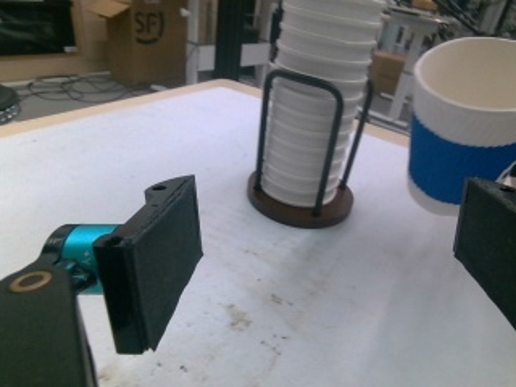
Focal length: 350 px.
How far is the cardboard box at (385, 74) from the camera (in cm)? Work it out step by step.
True size ≈ 33.0 cm
Edges: (382, 91), (390, 53)
Apparent size = √((390 - 382)² + (91 - 53)²) = 39 px
Distance from the camera = focal length · true size / apparent size = 350 · 33.0 / 39 = 296.2 cm
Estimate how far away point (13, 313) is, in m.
0.054
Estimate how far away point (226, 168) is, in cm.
38.8
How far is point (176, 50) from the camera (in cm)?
246.0
